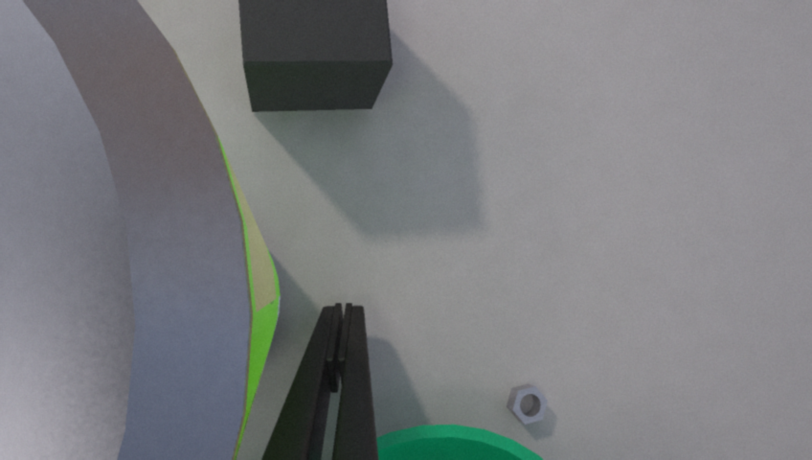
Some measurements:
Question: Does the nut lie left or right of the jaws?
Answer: Right

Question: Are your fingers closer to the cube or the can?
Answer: The cube

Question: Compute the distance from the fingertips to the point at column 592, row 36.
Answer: 12.2 centimeters

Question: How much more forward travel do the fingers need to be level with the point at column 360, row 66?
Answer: 1.9 centimeters

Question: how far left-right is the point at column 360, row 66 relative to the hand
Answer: Right 0.6 centimeters

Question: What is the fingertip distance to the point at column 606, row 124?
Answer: 10.5 centimeters

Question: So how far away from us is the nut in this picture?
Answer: 16.2 centimeters

